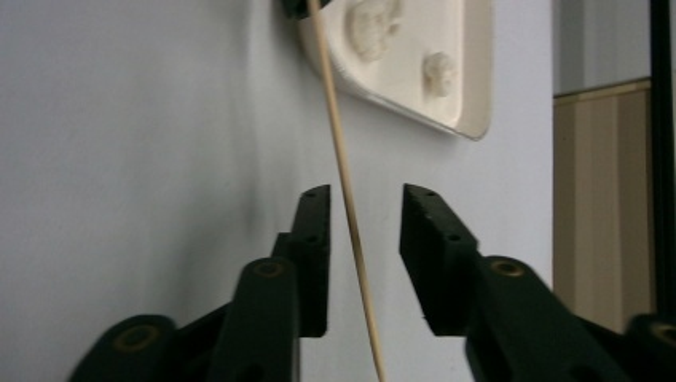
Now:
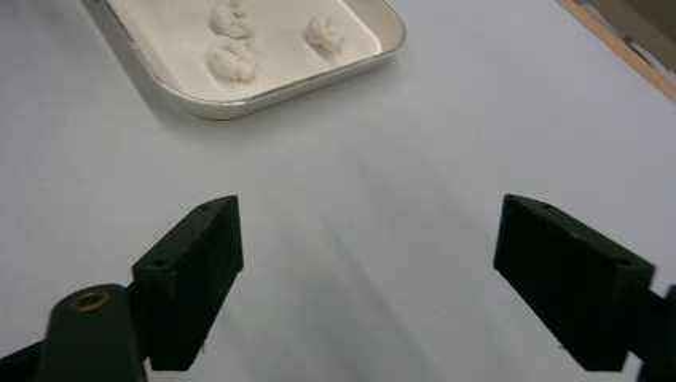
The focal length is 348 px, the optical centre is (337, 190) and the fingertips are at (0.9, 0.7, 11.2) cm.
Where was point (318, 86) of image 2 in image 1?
[403, 115]
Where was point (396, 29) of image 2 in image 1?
[482, 120]
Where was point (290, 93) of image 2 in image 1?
[385, 106]
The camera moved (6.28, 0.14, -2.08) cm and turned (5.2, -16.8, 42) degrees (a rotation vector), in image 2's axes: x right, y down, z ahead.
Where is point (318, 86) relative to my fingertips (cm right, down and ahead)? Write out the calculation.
In image 1: (403, 115)
Lens distortion: small
Corrected for the turn = (403, 115) rotated by (-5.2, 16.8, -42) degrees = (443, 77)
Parallax in x = 443 − 318 = 125 px
Pixels from centre = 443 − 337 = 106 px
Depth = (focal length × move right − pixels from centre × move ahead) ÷ parallax = (348 × 6.28 − 106 × (-2.08)) ÷ 125 = (2185.44 − (-220.48)) ÷ 125 = 2405.92 ÷ 125 = 19.2 cm
Right of the camera = (x − centre x) × depth ÷ focal length = (318 − 337) × 19.2 ÷ 348 = -1.0 cm
Down from the camera = (y − centre y) × depth ÷ focal length = (86 − 190) × 19.2 ÷ 348 = -5.7 cm
Offset = (right, down, depth) − fingertips = (-1.0, -5.7, 19.2) − (0.9, 0.7, 11.2) = (-1.9, -6.4, 8.0) cm
Would the fingertips close on that exact spot? no
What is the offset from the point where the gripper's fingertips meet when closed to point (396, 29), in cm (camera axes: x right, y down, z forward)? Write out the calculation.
In image 1: (482, 120)
Lens distortion: small
Corrected for the turn = (482, 120) rotated by (-5.2, 16.8, -42) degrees = (515, 16)
Parallax in x = 515 − 396 = 119 px
Pixels from centre = 515 − 337 = 178 px
Depth = (focal length × move right − pixels from centre × move ahead) ÷ parallax = (348 × 6.28 − 178 × (-2.08)) ÷ 119 = (2185.44 − (-370.24)) ÷ 119 = 2555.68 ÷ 119 = 21.5 cm
Right of the camera = (x − centre x) × depth ÷ focal length = (396 − 337) × 21.5 ÷ 348 = 3.6 cm
Down from the camera = (y − centre y) × depth ÷ focal length = (29 − 190) × 21.5 ÷ 348 = -9.9 cm
Offset = (right, down, depth) − fingertips = (3.6, -9.9, 21.5) − (0.9, 0.7, 11.2) = (2.7, -10.6, 10.3) cm
Would the fingertips close on that exact spot? no
